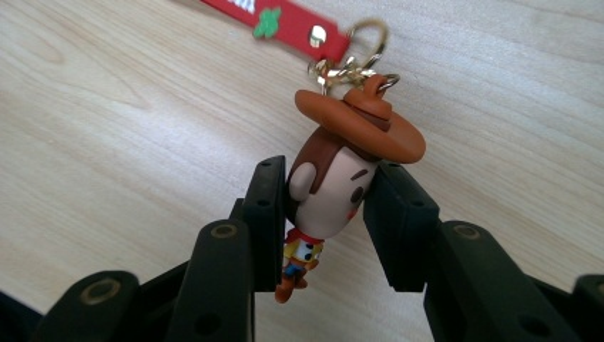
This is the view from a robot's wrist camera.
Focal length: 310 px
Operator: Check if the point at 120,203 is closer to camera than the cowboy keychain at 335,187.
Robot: No
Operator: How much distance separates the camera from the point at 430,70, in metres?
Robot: 0.131 m
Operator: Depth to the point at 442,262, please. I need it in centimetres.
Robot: 6.7 cm
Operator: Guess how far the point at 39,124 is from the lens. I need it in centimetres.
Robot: 15.7 cm
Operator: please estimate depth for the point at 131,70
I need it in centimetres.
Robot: 14.8 cm
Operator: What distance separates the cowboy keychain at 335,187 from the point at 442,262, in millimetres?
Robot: 34 mm
